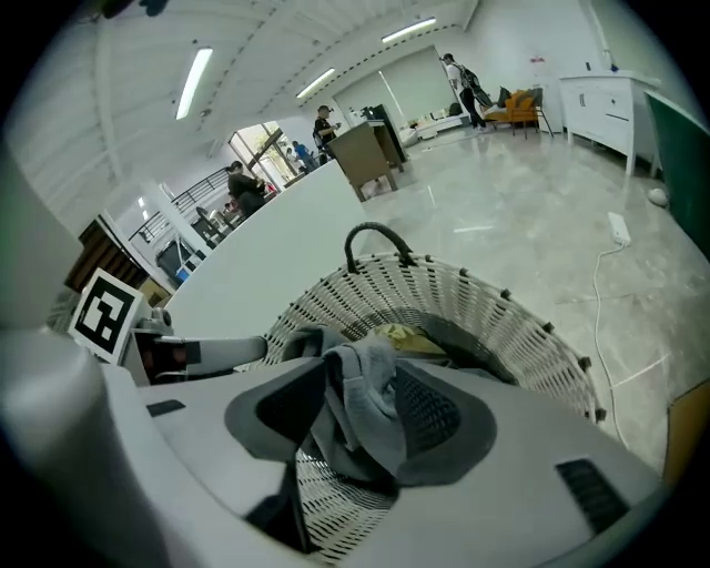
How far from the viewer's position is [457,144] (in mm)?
2090

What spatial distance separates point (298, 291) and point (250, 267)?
228 millimetres

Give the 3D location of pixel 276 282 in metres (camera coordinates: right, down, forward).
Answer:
(-0.306, 0.017, 0.612)

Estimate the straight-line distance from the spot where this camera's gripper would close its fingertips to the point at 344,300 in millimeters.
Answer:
235

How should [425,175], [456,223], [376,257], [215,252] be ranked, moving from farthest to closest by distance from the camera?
[425,175] > [456,223] > [215,252] > [376,257]

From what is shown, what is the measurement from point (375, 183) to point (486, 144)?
1.730 meters

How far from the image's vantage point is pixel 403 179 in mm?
1856

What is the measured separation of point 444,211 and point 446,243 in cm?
35.3

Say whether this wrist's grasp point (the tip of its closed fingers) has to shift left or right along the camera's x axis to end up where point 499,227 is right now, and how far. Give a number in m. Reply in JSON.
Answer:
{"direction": "right", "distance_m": 0.720}

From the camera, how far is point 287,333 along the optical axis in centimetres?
33.0

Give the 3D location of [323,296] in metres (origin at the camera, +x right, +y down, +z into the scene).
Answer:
(-0.066, 0.038, 0.333)

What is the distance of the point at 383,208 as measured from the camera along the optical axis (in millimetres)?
1480

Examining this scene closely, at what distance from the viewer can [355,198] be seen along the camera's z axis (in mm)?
1160

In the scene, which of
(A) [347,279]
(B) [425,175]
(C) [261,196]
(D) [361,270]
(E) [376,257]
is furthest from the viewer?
(C) [261,196]

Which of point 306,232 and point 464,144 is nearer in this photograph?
point 306,232

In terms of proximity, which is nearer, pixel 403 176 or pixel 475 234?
pixel 475 234

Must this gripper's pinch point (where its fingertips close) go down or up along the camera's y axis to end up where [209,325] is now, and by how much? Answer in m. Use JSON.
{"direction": "down", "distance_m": 0.090}

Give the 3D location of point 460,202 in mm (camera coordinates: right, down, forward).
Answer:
(703, -507, 963)

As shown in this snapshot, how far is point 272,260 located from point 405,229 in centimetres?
82.5

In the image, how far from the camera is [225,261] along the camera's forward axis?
0.459 m

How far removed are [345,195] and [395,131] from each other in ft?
7.702

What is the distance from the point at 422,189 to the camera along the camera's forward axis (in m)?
1.390

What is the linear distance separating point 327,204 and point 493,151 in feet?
6.907

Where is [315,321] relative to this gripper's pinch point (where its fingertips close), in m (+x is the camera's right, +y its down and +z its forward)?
(-0.080, 0.040, 0.241)

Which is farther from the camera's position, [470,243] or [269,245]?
[470,243]

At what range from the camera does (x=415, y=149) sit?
124.88 inches

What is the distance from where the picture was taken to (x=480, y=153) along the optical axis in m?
1.438
